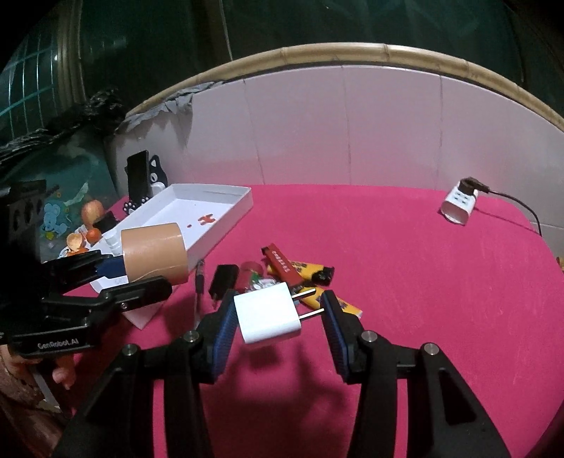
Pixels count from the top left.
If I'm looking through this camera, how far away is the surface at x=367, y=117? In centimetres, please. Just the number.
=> 33.6
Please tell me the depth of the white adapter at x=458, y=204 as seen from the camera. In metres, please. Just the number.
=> 0.266
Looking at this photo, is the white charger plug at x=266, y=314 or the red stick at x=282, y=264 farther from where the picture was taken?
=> red stick
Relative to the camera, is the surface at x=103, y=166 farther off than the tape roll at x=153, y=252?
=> Yes.
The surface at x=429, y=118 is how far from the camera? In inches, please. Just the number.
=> 11.5
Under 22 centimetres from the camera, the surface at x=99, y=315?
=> Yes.
